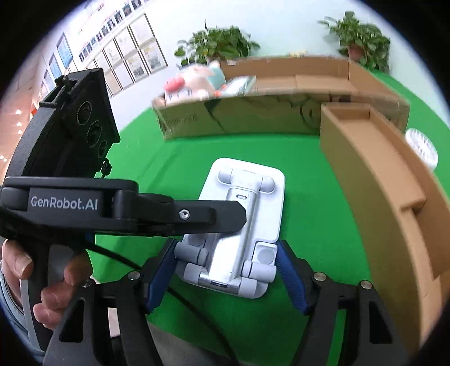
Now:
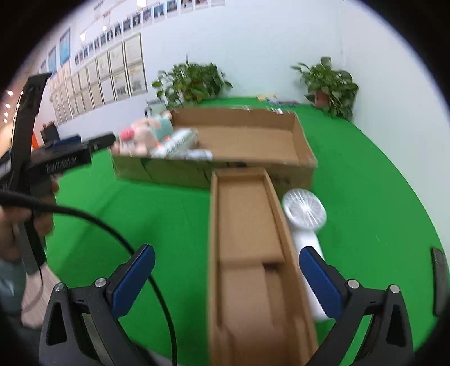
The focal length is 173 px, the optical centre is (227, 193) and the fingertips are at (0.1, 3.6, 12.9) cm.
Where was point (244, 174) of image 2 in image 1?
[350, 109]
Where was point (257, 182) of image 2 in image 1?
[364, 120]
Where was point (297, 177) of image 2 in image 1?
[397, 116]
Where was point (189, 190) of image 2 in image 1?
[276, 136]
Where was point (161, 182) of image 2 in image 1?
[232, 132]
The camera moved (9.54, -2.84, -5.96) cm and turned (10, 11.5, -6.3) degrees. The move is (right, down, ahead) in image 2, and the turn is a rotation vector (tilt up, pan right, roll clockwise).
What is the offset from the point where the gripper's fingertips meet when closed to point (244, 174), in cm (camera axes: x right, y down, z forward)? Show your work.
Same point in image 1: (350, 109)
Lens distortion: too large to triangulate
Depth ~ 24.2 cm
Right of the camera = (x - centre x) * depth / focal length = (244 - 227) * 24.2 / 173 = 2.4 cm
Down from the camera = (y - centre y) * depth / focal length = (174 - 193) * 24.2 / 173 = -2.7 cm
Offset = (right, down, depth) - fingertips = (2.4, -2.7, 24.2) - (0.1, 3.6, 12.9) = (2.3, -6.3, 11.3) cm
If I closed now, would that point be between the fingertips? no
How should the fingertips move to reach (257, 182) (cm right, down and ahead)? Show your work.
Same point in image 1: (364, 120)
Lens distortion: too large to triangulate
Depth ~ 24.4 cm
Right of the camera = (x - centre x) * depth / focal length = (257 - 227) * 24.4 / 173 = 4.2 cm
Down from the camera = (y - centre y) * depth / focal length = (182 - 193) * 24.4 / 173 = -1.6 cm
Offset = (right, down, depth) - fingertips = (4.2, -1.6, 24.4) - (0.1, 3.6, 12.9) = (4.1, -5.2, 11.5) cm
If I closed now, would that point be between the fingertips? no
